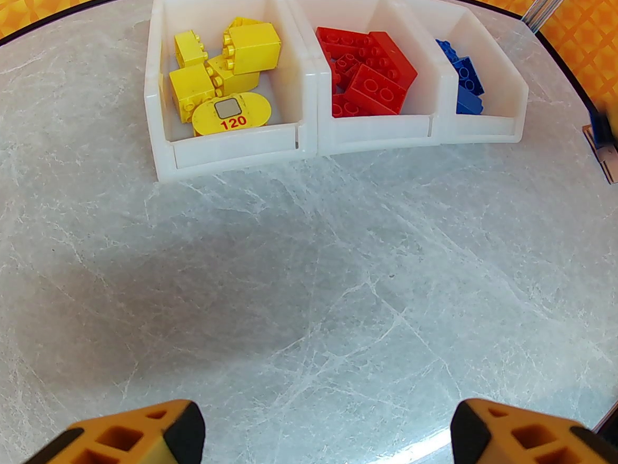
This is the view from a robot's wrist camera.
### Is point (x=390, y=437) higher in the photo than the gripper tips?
No.

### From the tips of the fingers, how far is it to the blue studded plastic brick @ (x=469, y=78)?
Around 39.0 centimeters, I'd say.

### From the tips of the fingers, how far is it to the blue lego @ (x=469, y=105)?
Around 33.7 centimeters, I'd say.

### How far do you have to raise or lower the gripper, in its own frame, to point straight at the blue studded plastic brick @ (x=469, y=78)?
It's 9.0 centimeters up in the gripper's frame.

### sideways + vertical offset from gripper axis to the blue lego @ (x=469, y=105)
You'd move 17.3 centimeters right and 6.1 centimeters up.

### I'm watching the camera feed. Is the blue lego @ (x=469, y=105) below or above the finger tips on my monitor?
In the image, the blue lego @ (x=469, y=105) is above the finger tips.

